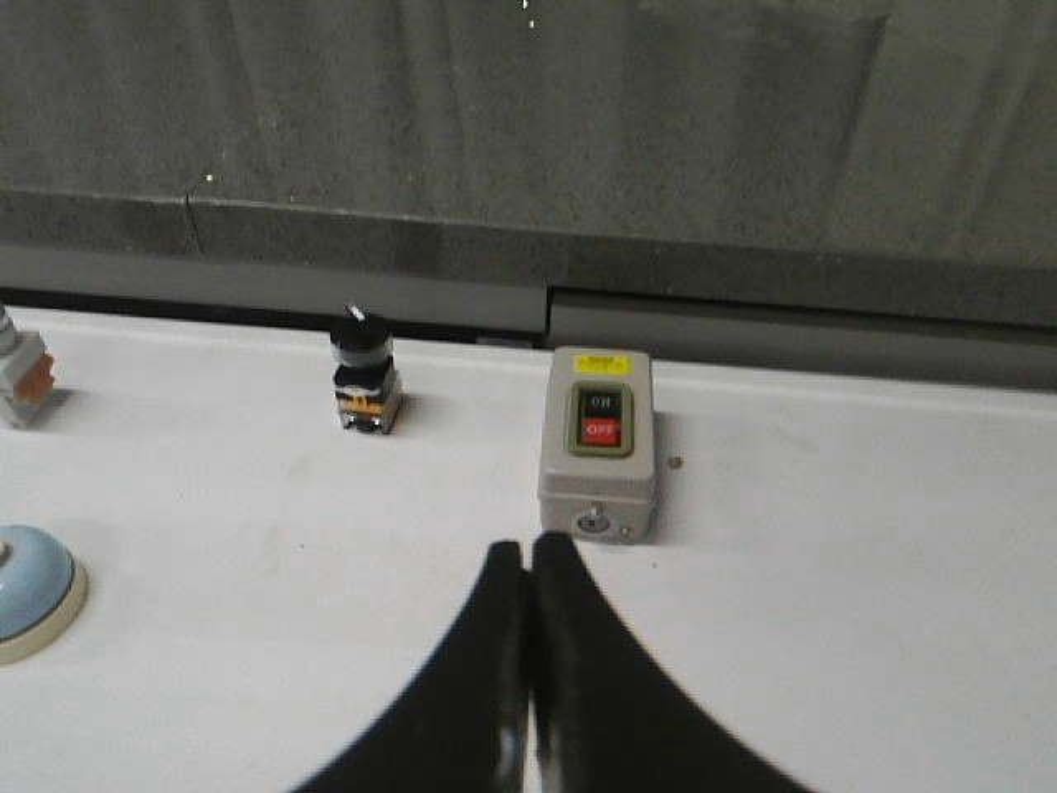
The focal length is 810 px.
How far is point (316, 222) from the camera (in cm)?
49.3
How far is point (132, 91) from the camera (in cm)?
61.9
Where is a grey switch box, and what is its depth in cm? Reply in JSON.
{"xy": [597, 488], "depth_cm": 39.8}
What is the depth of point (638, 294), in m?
0.53
